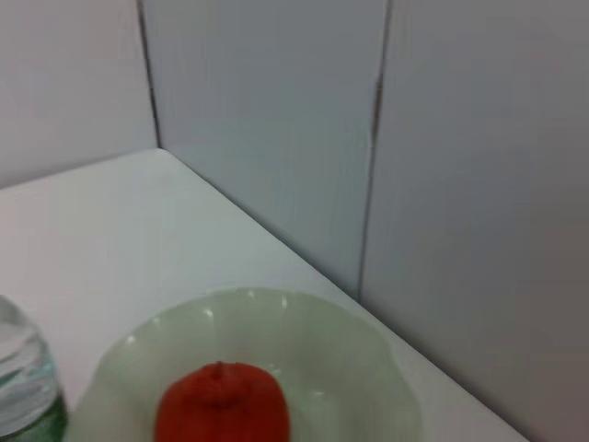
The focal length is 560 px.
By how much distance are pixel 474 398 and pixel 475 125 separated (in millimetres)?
211

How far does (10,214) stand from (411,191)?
46.8 centimetres

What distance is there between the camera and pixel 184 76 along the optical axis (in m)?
0.659

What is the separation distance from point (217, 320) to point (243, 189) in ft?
0.770

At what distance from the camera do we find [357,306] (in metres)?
0.513

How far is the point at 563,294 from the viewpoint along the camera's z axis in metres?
0.346

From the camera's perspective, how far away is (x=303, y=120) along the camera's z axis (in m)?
0.502

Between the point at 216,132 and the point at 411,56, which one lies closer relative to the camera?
the point at 411,56

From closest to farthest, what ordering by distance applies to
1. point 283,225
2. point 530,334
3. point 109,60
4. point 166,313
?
1. point 530,334
2. point 166,313
3. point 283,225
4. point 109,60

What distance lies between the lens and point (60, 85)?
678mm

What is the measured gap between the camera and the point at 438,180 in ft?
1.304

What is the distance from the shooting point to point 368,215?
47.3cm

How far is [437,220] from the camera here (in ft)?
1.347

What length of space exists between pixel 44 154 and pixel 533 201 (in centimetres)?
59.6

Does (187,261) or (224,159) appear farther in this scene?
(224,159)

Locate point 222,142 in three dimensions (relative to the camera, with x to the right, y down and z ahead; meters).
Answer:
(-0.090, -0.092, 0.640)

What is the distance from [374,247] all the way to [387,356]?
0.383ft

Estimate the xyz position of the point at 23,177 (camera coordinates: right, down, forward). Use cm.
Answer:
(-34.9, -5.7, 70.8)

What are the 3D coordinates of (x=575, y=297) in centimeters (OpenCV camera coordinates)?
(16.6, 4.6, 34.0)

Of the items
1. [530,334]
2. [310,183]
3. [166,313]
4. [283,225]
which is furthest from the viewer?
[283,225]

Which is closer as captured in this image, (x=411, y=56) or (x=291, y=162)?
(x=411, y=56)

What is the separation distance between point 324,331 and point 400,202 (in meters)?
0.116

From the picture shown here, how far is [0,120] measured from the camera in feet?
2.167
